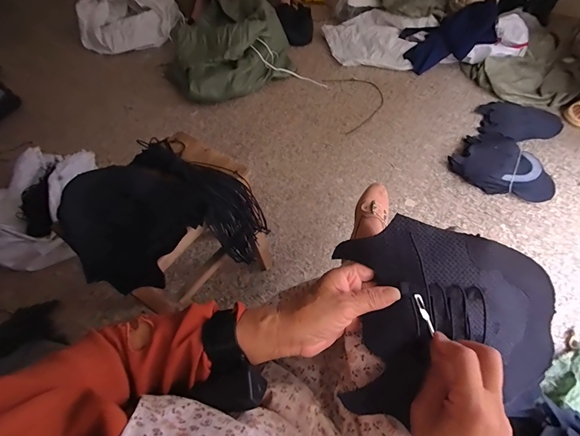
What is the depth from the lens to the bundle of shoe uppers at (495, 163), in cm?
104.0
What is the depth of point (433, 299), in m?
0.307
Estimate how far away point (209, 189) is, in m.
0.616
